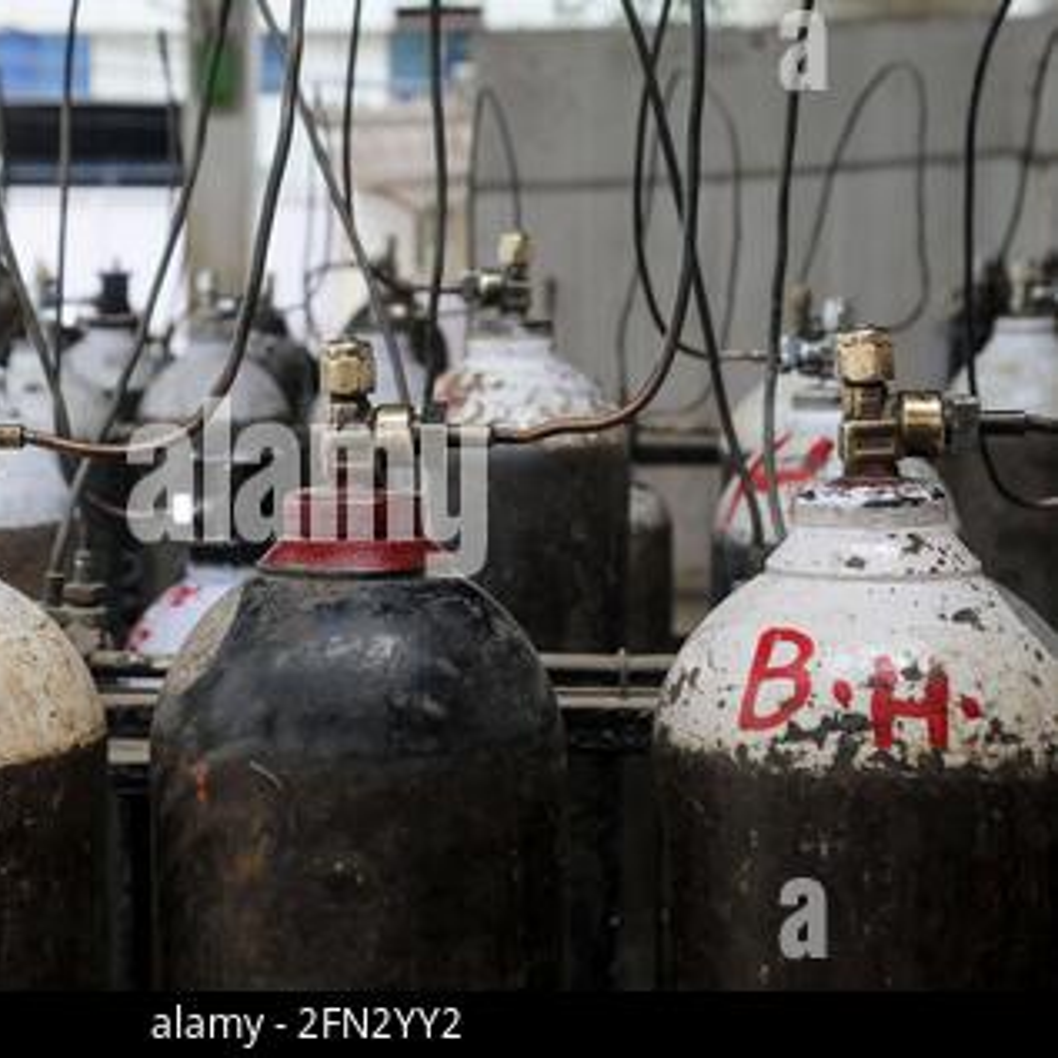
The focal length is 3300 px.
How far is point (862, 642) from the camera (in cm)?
184.5
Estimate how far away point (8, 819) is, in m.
1.843
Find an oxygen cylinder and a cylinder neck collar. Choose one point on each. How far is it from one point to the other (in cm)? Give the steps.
Oxygen cylinder: pixel (358, 769), depth ~ 178.7 cm
Cylinder neck collar: pixel (352, 535), depth ~ 186.2 cm
Gap in the image plane ~ 12.6 cm
Depth gap = 186.2 - 178.7 = 7.5 cm
Total distance = sqrt(gap in the image plane**2 + depth gap**2) = sqrt(12.6**2 + 7.5**2) = 14.7 cm
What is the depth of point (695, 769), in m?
1.892
